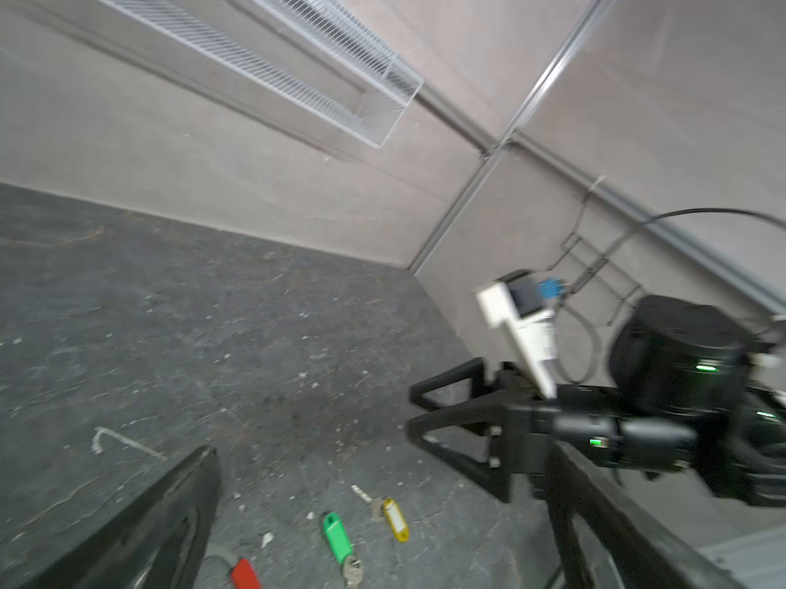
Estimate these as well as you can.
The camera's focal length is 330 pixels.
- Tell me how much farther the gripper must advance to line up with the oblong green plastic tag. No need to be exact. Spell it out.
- Fifteen centimetres.
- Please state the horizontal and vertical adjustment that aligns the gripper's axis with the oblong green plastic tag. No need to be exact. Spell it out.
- Five centimetres left, thirty-one centimetres down.
